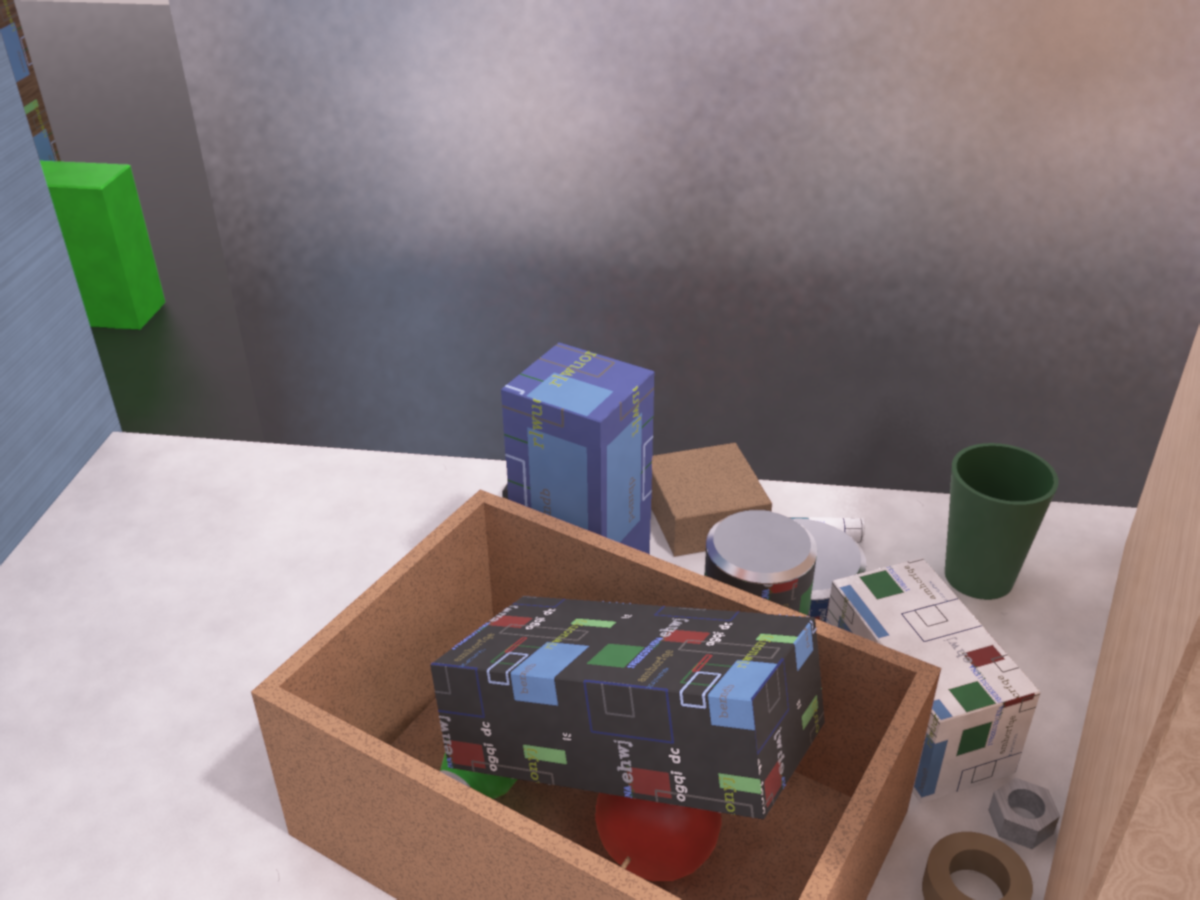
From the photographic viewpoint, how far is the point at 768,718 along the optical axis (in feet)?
1.74

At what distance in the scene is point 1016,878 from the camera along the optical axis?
61.6 cm

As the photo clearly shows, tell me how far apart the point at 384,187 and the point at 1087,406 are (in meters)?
0.76

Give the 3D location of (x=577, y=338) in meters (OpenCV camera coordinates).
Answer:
(-0.024, -0.120, 1.232)

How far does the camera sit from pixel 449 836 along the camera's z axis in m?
0.56

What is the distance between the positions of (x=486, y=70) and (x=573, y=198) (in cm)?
14.7

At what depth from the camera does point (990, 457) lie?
0.81 meters

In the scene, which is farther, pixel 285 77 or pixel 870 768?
pixel 285 77

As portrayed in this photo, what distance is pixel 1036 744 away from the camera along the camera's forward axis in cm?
71.3

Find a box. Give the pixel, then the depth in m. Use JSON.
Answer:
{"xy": [635, 701], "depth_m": 0.542}

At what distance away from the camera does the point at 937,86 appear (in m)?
1.03

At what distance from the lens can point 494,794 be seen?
0.66 metres

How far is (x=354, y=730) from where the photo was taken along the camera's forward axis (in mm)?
572

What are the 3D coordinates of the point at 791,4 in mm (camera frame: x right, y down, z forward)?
(168, -390, 1005)

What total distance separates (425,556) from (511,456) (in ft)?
0.27

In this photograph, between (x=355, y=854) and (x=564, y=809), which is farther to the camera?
(x=564, y=809)

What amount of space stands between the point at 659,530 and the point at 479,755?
0.32 meters

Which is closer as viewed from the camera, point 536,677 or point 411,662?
point 536,677

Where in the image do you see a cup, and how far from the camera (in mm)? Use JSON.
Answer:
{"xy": [993, 524], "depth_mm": 771}
